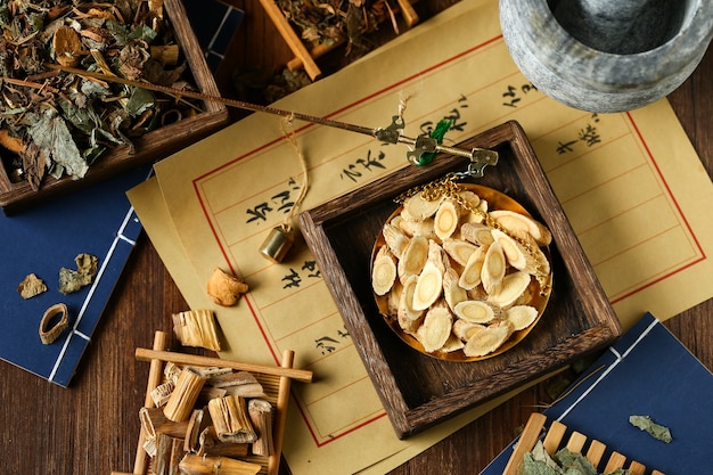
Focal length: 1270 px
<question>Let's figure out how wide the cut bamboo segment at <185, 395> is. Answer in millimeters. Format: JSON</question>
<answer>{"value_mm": 14}</answer>
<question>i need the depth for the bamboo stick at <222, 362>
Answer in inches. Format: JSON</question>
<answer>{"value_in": 28.4}</answer>
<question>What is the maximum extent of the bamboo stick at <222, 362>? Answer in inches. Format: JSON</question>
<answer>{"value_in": 4.0}</answer>
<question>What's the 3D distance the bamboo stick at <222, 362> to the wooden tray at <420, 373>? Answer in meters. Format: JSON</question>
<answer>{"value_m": 0.113}</answer>
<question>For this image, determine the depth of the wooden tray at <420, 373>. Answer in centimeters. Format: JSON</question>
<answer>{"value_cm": 71.5}</answer>
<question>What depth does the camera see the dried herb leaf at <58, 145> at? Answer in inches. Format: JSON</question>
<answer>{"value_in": 27.1}</answer>
